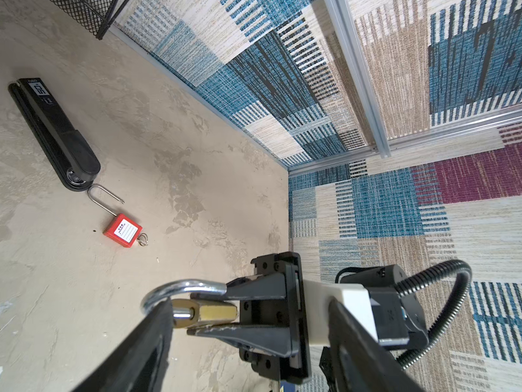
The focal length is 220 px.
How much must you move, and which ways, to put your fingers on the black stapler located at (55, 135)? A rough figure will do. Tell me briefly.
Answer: I'd say 263 mm left, 14 mm up and 241 mm forward.
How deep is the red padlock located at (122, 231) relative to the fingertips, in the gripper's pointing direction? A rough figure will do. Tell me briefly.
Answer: Close to 244 mm.
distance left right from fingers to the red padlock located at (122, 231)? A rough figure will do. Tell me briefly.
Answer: Estimate: 213 mm left.
